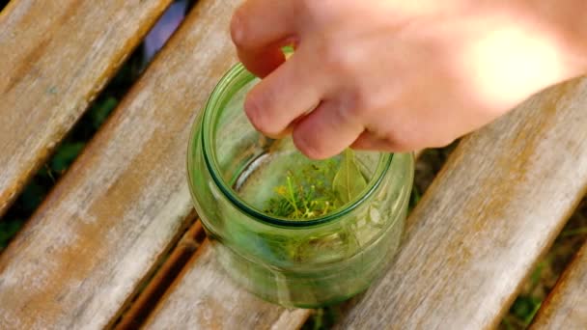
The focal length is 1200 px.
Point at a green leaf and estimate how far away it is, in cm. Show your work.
Position in the image: (349, 178)
Edges: (348, 202), (349, 149)
Apparent size = sqrt((349 - 348)^2 + (202 - 149)^2) = 53 px
Real size ≈ 2.6 cm
Distance from the camera = focal length * real size / apparent size = 1200 * 2.6 / 53 = 58.9 cm
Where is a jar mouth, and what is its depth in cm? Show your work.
Position in the image: (233, 194)
Edges: (202, 119), (347, 213)
Apparent size = sqrt((347 - 202)^2 + (213 - 119)^2) = 173 px
Real size ≈ 7.7 cm
Distance from the camera = focal length * real size / apparent size = 1200 * 7.7 / 173 = 53.4 cm
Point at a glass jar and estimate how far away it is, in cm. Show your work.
Position in the image: (282, 239)
Edges: (191, 139), (380, 274)
Apparent size = sqrt((380 - 191)^2 + (274 - 139)^2) = 232 px
Real size ≈ 11.2 cm
Distance from the camera = focal length * real size / apparent size = 1200 * 11.2 / 232 = 57.9 cm
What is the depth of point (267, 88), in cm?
46.1
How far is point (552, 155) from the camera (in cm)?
63.0
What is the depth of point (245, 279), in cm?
61.7
